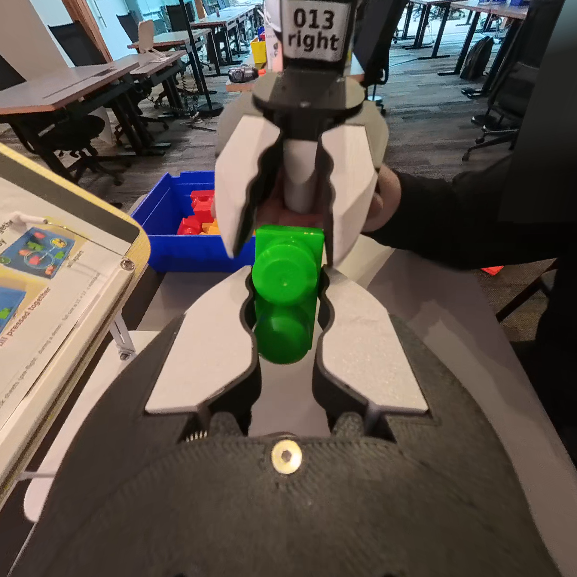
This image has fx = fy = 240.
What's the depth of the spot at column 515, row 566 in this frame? 0.037 metres
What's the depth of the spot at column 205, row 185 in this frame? 0.533 metres
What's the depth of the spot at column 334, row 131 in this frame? 0.139 metres
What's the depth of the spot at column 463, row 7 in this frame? 3.136 metres
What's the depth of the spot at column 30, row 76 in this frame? 4.765 metres
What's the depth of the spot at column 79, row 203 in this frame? 0.253 metres
